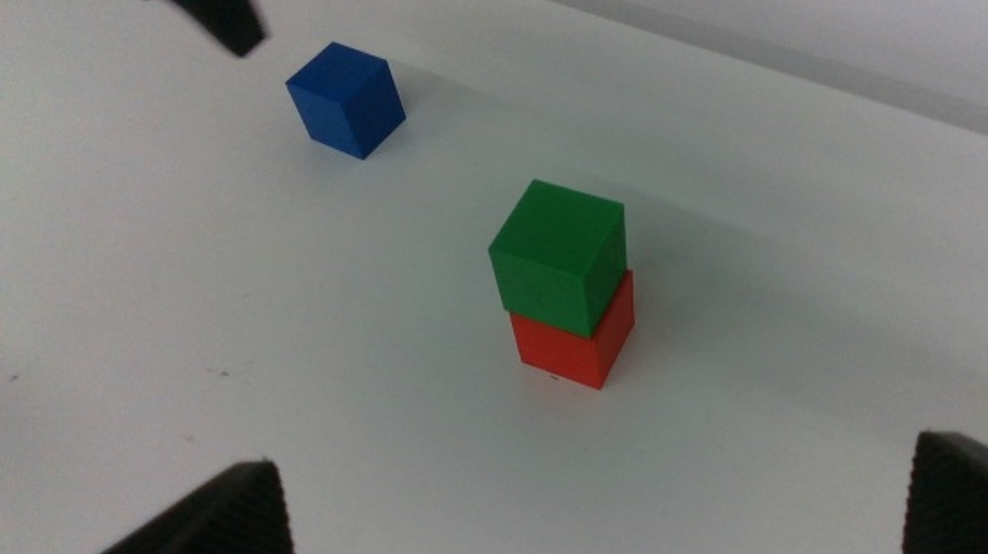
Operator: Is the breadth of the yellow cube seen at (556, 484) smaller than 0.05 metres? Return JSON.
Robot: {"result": null}
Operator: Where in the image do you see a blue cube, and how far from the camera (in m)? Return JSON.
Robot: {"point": [348, 98], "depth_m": 0.53}
